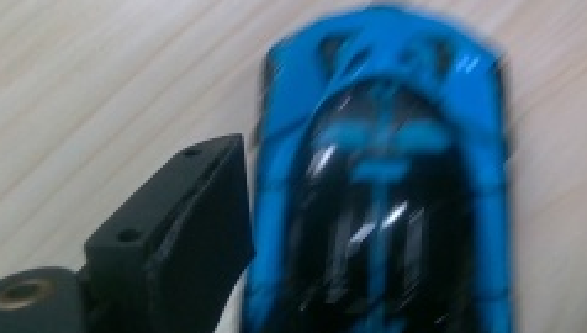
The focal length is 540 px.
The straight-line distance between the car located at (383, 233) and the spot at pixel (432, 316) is 0.020 meters.
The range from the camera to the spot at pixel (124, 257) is 0.067 meters.
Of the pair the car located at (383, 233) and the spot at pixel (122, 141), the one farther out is the spot at pixel (122, 141).
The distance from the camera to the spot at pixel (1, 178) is 0.174 meters.
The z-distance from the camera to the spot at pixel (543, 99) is 0.156 meters.
